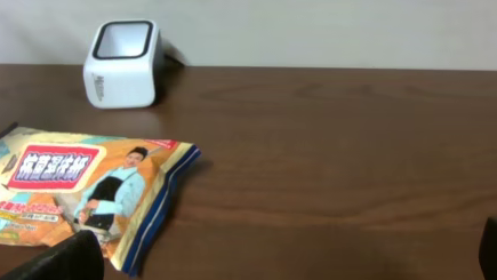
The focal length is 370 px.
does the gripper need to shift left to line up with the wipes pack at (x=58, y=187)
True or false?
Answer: true
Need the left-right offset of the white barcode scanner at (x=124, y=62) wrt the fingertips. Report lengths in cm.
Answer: left: 20.4 centimeters
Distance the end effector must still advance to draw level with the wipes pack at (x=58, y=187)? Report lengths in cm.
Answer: about 18.1 centimeters
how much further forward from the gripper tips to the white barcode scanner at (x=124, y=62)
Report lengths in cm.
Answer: about 38.6 centimeters
